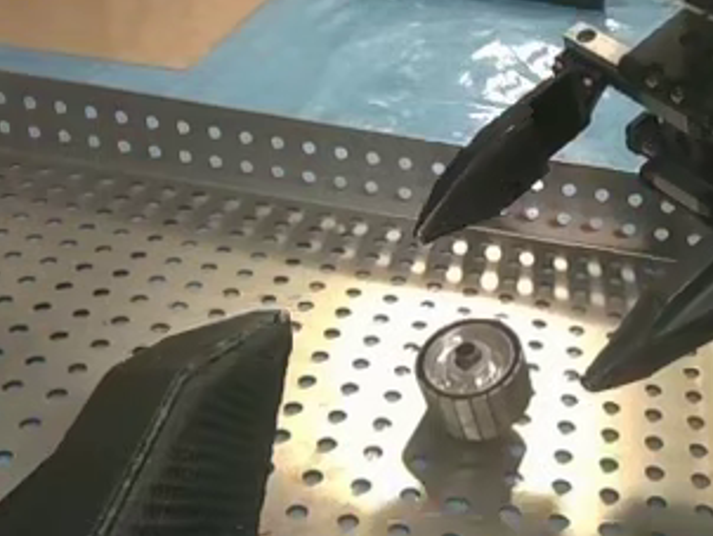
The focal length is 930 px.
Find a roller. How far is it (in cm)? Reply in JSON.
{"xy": [473, 381], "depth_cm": 28.8}
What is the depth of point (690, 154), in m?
0.293
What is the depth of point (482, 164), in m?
0.301
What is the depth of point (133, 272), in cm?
35.1
